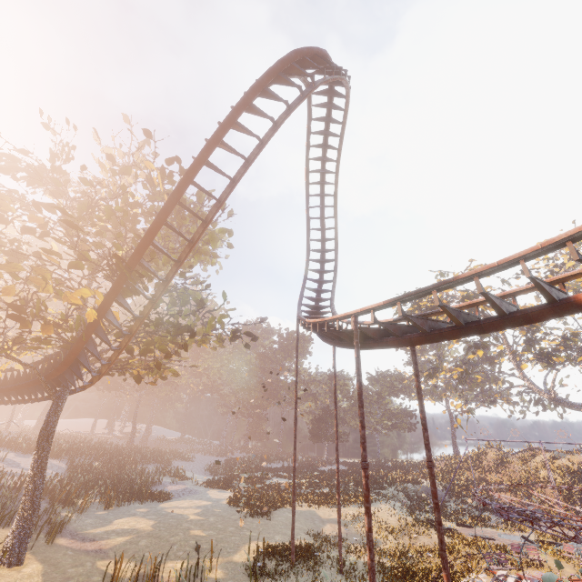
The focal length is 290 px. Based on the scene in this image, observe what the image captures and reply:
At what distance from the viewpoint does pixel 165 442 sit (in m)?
72.8

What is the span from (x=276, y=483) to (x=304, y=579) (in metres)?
20.5

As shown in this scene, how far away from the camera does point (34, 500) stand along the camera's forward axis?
39.4ft

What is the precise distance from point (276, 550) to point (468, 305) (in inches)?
590

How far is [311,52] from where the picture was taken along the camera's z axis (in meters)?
12.1

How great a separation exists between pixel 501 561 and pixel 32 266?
2187 cm

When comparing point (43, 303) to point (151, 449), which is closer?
point (43, 303)

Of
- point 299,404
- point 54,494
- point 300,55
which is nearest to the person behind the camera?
point 300,55

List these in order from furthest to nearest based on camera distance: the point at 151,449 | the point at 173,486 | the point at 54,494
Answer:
the point at 151,449, the point at 173,486, the point at 54,494

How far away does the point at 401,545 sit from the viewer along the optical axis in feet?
56.4

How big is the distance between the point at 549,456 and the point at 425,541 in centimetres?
2777

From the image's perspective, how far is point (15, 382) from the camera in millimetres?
17109

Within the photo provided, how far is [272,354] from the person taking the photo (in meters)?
66.5

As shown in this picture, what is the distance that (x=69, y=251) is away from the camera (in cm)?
4497

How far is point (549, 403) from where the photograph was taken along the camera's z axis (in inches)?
1567

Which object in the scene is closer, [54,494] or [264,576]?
[264,576]

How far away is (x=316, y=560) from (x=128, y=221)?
18.3 m

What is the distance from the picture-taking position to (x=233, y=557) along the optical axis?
1365cm

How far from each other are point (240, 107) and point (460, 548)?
25.5 metres

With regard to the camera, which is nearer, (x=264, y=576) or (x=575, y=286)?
(x=264, y=576)

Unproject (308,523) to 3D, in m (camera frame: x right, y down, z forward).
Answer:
(1.20, 15.71, 19.67)

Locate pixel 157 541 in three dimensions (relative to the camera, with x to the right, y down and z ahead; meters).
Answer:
(-6.90, 12.97, 15.06)

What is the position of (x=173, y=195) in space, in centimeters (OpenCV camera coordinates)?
(-420, -342, 1038)
